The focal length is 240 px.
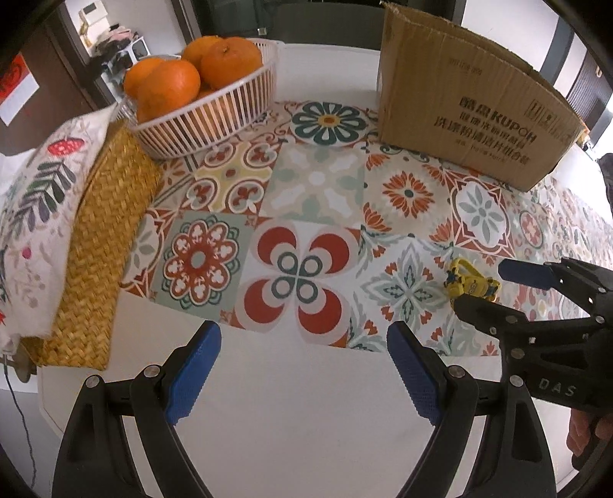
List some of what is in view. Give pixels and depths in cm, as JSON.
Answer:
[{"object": "patterned tile mat", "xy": [317, 199], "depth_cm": 21.1}]

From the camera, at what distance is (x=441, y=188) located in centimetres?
21.0

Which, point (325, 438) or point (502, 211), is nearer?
point (325, 438)

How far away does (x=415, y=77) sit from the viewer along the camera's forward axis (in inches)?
5.46

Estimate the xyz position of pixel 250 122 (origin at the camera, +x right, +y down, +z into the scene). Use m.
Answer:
(-0.066, -0.171, 0.250)

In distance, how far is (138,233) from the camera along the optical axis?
0.215 meters

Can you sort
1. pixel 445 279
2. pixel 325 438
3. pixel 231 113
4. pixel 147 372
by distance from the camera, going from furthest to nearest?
pixel 231 113 > pixel 445 279 > pixel 325 438 > pixel 147 372

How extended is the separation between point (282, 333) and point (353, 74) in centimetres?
40.3

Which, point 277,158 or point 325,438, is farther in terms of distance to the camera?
point 277,158

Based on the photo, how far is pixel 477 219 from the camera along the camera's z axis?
0.196 metres

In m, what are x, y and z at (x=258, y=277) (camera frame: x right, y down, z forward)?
(-0.037, 0.014, 0.190)

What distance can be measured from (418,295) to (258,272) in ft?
0.438

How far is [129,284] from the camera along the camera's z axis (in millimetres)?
195

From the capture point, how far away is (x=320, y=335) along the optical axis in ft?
0.561

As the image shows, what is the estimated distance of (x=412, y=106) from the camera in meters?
0.170

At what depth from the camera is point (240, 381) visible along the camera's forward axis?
16.1cm

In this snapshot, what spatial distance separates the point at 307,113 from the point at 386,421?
1.110ft

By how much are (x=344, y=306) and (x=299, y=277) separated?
0.042 meters
